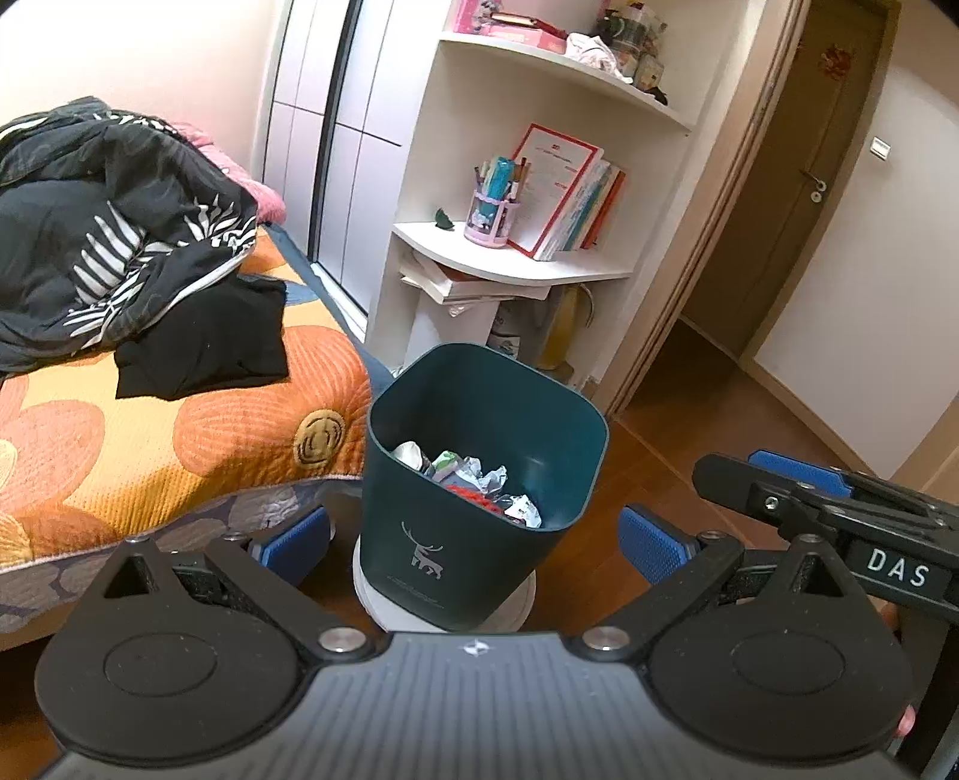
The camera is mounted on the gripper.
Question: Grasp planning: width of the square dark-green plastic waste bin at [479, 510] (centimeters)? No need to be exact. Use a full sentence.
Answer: Edge to edge, the square dark-green plastic waste bin at [479, 510] spans 19 centimeters.

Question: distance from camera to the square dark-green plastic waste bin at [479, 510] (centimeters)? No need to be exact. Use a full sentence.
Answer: The square dark-green plastic waste bin at [479, 510] is at a depth of 37 centimeters.

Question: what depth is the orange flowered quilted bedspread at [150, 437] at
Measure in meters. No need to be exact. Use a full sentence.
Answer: The orange flowered quilted bedspread at [150, 437] sits 0.39 meters from the camera.

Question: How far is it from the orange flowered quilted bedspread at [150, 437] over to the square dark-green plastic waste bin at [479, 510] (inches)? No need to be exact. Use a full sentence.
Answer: The distance of the orange flowered quilted bedspread at [150, 437] from the square dark-green plastic waste bin at [479, 510] is about 14 inches.

